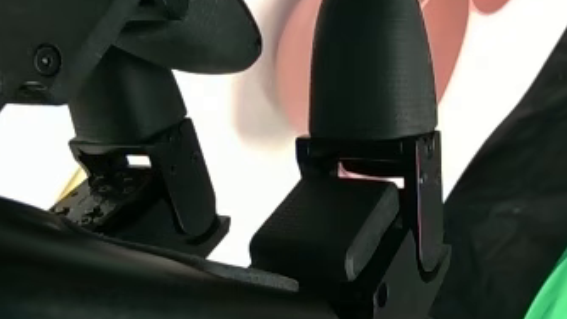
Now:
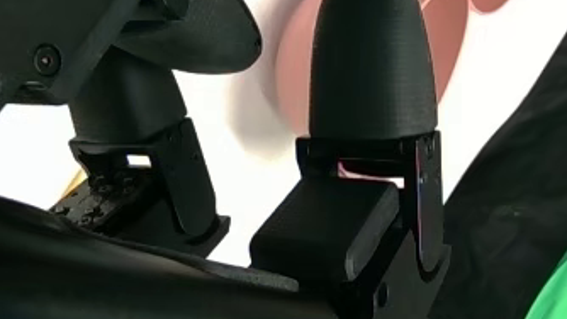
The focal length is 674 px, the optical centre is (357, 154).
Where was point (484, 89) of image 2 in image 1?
[484, 86]
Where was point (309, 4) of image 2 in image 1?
[309, 2]
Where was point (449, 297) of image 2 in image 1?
[448, 295]
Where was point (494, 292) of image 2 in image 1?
[494, 290]
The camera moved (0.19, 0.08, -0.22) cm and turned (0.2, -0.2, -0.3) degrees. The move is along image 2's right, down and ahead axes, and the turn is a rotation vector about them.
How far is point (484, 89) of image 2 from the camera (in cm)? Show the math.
Same point in image 1: (484, 86)
Lens distortion: small
Corrected for the turn = (484, 86) rotated by (-0.2, 0.2, 0.3) degrees = (487, 89)
Disparity in x = 487 - 484 = 3 px, too small to triangulate
Estimated depth ≈ 63.1 cm
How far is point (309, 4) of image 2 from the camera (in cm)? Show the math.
Same point in image 1: (309, 2)
Lens distortion: small
Corrected for the turn = (309, 2) rotated by (-0.2, 0.2, 0.3) degrees = (312, 4)
Disparity in x = 312 - 309 = 3 px, too small to triangulate
Estimated depth ≈ 34.9 cm
